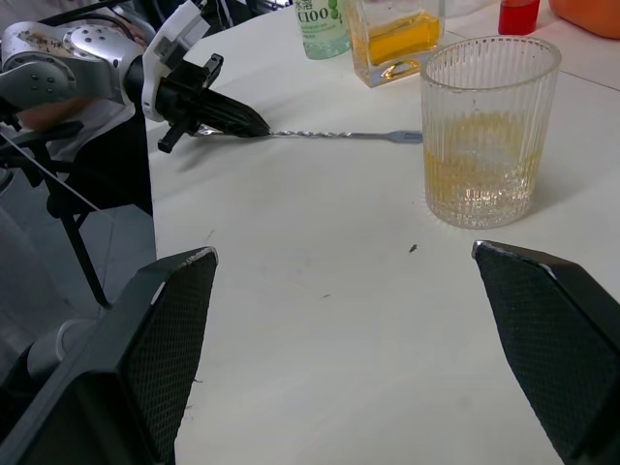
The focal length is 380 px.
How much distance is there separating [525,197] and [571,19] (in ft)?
1.007

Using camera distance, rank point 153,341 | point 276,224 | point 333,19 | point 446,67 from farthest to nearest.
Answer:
point 333,19, point 276,224, point 446,67, point 153,341

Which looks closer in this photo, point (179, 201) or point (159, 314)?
point (159, 314)

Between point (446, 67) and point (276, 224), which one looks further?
point (276, 224)

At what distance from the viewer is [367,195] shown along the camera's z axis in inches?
11.36

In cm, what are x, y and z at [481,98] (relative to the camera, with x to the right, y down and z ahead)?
(8.5, -6.4, 18.4)

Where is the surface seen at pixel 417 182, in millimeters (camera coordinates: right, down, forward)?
(81, -35, 287)

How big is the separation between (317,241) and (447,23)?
400 millimetres

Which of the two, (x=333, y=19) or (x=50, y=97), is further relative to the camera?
(x=333, y=19)

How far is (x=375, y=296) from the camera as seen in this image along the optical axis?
0.223 m

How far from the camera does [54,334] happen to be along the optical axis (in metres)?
0.404

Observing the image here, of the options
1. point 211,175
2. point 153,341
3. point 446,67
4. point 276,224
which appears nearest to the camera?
point 153,341

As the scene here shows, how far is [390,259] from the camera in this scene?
0.791 ft

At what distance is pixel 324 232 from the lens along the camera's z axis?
0.886 feet

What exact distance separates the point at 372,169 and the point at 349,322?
0.142 m

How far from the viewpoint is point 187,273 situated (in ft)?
0.264

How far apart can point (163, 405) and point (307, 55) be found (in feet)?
1.720

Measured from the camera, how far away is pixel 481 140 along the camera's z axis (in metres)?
0.199

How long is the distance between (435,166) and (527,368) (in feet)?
0.551

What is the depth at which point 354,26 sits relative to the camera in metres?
0.396

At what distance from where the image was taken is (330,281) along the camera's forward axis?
0.782 ft

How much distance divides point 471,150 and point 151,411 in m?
0.196

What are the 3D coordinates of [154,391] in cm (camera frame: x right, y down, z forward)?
(-2.7, 2.8, 6.5)
